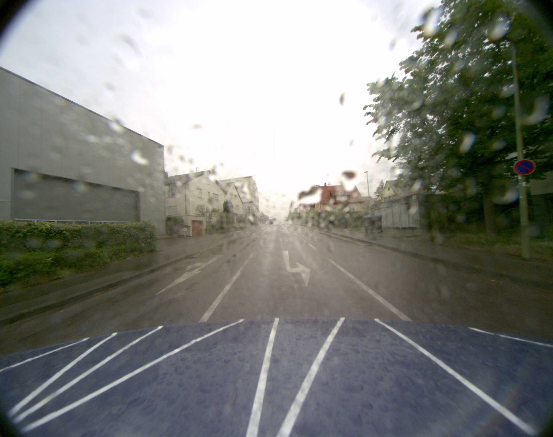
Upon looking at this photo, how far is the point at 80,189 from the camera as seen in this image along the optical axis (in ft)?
50.3

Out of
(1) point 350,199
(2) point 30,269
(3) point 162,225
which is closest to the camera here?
(2) point 30,269

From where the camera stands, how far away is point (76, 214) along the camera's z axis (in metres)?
15.0

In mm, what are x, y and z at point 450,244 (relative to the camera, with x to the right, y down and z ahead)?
(7038, 971, 7928)

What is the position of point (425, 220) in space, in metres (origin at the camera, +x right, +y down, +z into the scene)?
(9.06, 0.00, 11.87)

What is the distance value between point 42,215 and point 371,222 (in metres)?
22.9

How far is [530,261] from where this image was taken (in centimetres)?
535

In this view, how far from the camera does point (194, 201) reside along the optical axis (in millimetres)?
29853

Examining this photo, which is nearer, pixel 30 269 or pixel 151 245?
pixel 30 269

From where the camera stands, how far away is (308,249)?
10.1 meters

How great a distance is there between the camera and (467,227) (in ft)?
37.6

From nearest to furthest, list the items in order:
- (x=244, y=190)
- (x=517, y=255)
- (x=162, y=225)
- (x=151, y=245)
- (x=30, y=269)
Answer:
1. (x=30, y=269)
2. (x=517, y=255)
3. (x=151, y=245)
4. (x=162, y=225)
5. (x=244, y=190)

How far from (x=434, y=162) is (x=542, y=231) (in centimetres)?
590

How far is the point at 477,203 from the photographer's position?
10.9 meters

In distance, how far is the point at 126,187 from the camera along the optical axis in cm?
1839

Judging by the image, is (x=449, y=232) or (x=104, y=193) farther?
(x=104, y=193)

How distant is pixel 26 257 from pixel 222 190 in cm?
3293

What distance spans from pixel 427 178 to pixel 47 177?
76.1 ft

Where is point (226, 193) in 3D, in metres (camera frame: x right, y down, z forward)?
(-10.49, -5.49, 39.46)

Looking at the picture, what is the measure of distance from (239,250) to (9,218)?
13.9 metres

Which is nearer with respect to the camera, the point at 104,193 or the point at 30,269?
the point at 30,269

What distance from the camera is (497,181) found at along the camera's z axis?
7.07 meters

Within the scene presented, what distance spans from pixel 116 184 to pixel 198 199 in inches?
526
